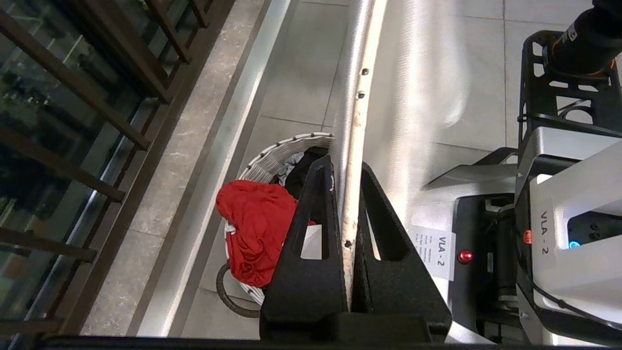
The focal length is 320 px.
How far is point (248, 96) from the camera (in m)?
1.09
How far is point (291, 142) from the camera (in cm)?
71.2
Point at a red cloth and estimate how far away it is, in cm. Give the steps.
Pixel: (255, 204)
Edge pixels: (232, 274), (262, 183)
Size in the image = sqrt((262 - 232)^2 + (274 - 183)^2) = 96 px
True size ≈ 18.7 cm
Depth = focal length * true size / size in the image = 320 * 18.7 / 96 = 62.3 cm
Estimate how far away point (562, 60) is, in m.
0.56
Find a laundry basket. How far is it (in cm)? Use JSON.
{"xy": [260, 170], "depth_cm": 73.2}
